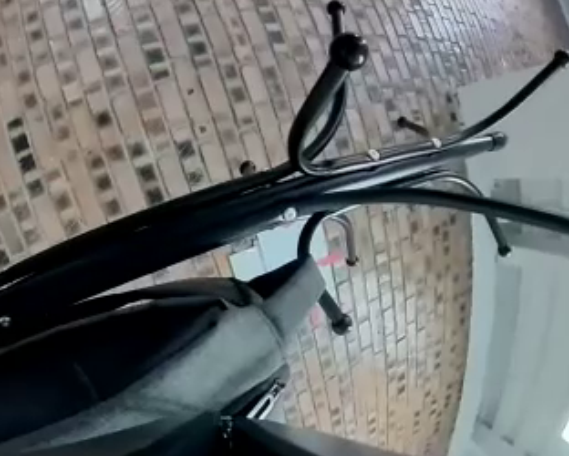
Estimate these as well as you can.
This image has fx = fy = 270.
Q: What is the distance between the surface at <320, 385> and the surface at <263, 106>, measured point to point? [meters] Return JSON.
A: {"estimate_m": 0.914}
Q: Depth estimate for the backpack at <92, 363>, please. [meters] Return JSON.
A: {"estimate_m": 0.099}
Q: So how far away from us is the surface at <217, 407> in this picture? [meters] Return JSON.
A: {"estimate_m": 0.110}
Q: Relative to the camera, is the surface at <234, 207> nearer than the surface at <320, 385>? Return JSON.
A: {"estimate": true}
